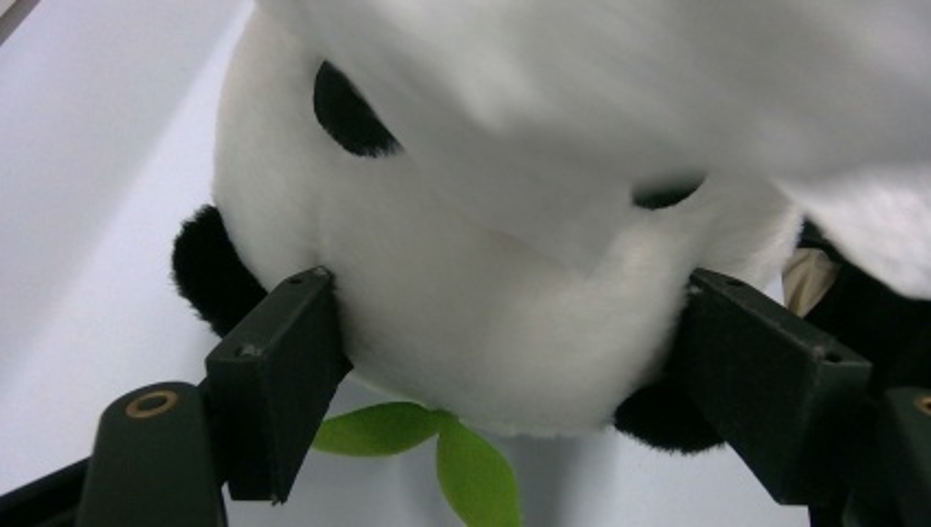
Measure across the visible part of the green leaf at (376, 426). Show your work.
Real size ≈ 1.3 cm
Edges: (372, 406), (382, 455)
Apparent size = √((382 − 372)² + (455 − 406)²) = 50 px
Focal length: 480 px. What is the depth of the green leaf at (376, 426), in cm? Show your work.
Distance = focal length × real size / apparent size = 480 × 1.3 / 50 = 12.5 cm
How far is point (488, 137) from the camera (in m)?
0.07
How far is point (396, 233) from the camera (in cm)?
9.4
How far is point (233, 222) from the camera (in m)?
0.10
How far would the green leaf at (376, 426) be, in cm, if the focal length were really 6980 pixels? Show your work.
Distance = focal length × real size / apparent size = 6980 × 1.3 / 50 = 181.5 cm
